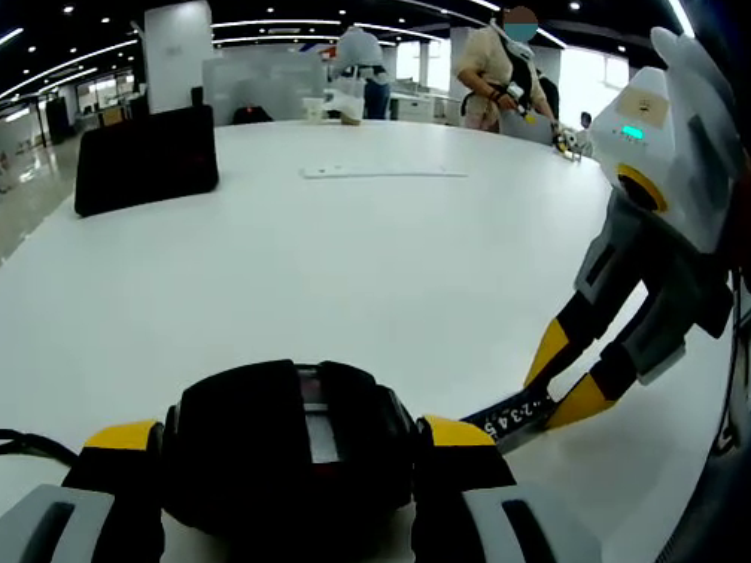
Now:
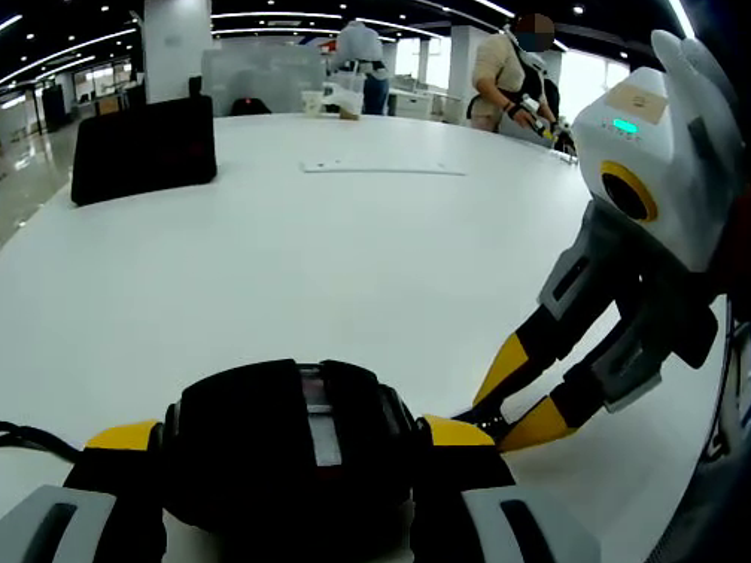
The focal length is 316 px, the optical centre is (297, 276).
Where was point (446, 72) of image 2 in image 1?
[446, 74]
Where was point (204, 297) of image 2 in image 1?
[208, 303]
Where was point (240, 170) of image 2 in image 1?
[243, 178]
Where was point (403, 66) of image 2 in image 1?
[403, 70]
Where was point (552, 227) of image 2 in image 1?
[556, 224]
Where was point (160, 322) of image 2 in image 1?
[163, 329]
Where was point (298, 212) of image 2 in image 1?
[301, 217]
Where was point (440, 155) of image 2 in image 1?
[443, 158]
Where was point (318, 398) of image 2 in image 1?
[315, 398]
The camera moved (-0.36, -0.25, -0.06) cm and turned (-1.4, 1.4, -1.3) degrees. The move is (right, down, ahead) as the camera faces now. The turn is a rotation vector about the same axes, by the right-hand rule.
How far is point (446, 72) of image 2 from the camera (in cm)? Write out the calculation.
Match in image 1: (446, 74)
Lens distortion: too large to triangulate
Depth by eye ≈ 453.9 cm
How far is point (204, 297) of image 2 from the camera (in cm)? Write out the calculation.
Match in image 1: (208, 303)
Lens distortion: small
Corrected for the turn = (208, 303) rotated by (1.4, -1.4, 1.3) degrees = (199, 293)
Shift in x = 199 - 204 = -5 px, too small to triangulate
Depth by eye ≈ 23.3 cm
